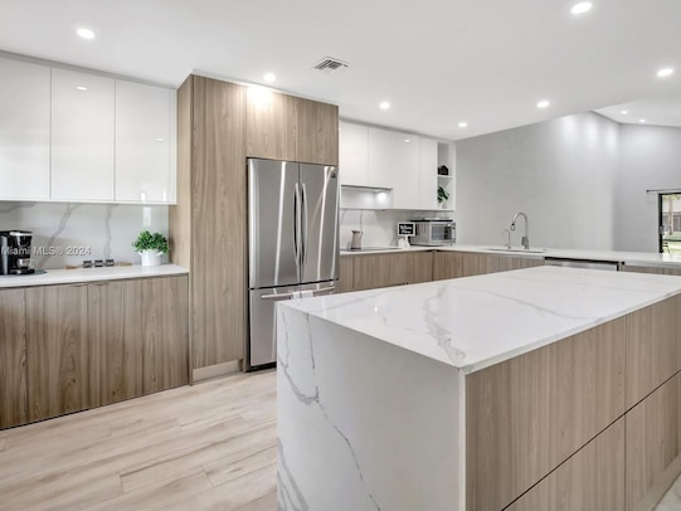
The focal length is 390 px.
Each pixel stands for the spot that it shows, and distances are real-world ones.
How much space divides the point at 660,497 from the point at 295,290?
2662mm

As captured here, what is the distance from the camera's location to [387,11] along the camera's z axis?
2.27 metres

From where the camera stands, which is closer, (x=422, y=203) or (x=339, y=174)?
(x=339, y=174)

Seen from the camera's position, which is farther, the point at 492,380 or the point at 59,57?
the point at 59,57

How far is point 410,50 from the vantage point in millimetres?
2790

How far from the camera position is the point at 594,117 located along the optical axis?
7.91 meters

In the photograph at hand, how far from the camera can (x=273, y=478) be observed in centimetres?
197

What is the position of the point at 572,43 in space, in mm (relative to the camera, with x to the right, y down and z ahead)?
(1551, -1424, 2667)

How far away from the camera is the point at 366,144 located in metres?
4.64

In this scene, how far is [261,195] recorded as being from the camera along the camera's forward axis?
333cm

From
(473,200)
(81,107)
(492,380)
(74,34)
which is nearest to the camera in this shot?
(492,380)

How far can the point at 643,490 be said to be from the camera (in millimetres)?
1654

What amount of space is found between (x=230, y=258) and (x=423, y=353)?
2.59m

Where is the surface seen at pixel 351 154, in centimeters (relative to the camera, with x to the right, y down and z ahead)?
(12, -116, 449)

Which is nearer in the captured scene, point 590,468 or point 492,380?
point 492,380

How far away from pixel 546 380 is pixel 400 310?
1.57ft

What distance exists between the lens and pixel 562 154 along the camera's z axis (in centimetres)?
736

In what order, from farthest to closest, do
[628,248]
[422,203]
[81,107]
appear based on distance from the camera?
[628,248] > [422,203] > [81,107]

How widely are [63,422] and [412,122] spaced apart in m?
4.37

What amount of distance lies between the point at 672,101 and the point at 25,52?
739 centimetres

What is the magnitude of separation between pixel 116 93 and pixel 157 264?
1.41 metres

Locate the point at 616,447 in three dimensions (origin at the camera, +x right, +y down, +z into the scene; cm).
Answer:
(99, 69, 145)

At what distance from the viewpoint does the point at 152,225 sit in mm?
3520
